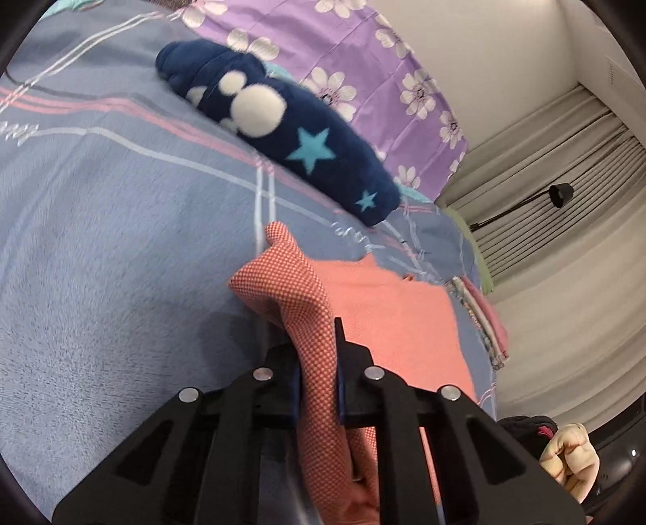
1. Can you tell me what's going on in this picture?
A black gripper is holding a piece of coral fabric over a bed with a blue cover, with a rolled navy cloth, a purple floral fabric and a few other folded or bunched cloths nearby.
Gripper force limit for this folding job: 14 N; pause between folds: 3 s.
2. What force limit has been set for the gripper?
The gripper force limit is 14 N.
3. What distance separates the purple sheet at column 363, row 61 from the camera?
69.1 cm.
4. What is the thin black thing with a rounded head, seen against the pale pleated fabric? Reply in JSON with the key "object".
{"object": "lamp"}
5. quick check: pixel column 276, row 255 or the rolled navy blanket at column 283, row 133 closer to cam?
Pixel column 276, row 255.
6. Give an estimate of the distance between the purple sheet at column 363, row 61 and the rolled navy blanket at column 283, row 133.
77.2 cm.
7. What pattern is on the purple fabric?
It has white flowers printed on it.
8. Based on this photo, what's the distance between the coral garment at column 400, row 315 and pixel column 457, row 68?
139.5 cm.
